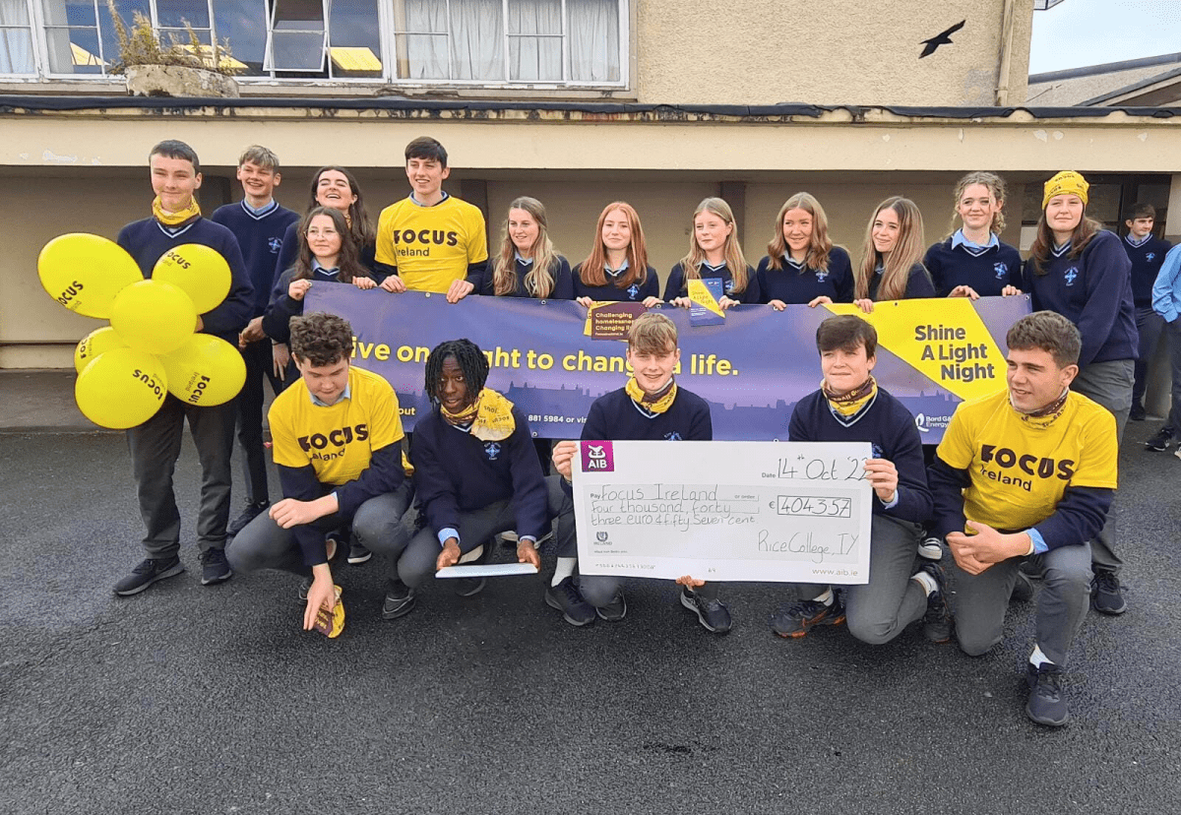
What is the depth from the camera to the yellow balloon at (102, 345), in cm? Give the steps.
Opposite edges: (74, 367), (121, 339)
Actual size across the line of sight ≈ 27.1 cm
Apparent size = sqrt((121 - 74)^2 + (367 - 339)^2) = 55 px
Focal length ≈ 680 px
Distance = focal length * actual size / apparent size = 680 * 27.1 / 55 = 335.1 cm
